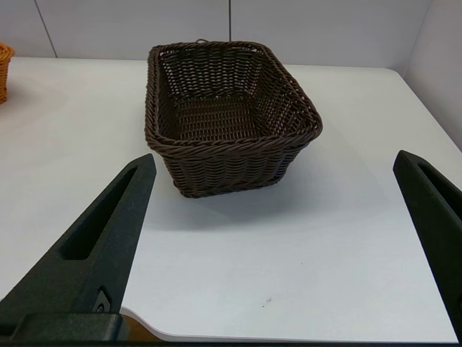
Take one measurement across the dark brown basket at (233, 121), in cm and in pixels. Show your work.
Actual size ≈ 19.9 cm
Opposite edges: (145, 126), (311, 102)
Size in the image = sqrt((311 - 145)^2 + (126 - 102)^2) = 168 px
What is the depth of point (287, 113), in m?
0.424
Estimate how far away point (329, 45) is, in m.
0.687
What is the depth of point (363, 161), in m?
0.454
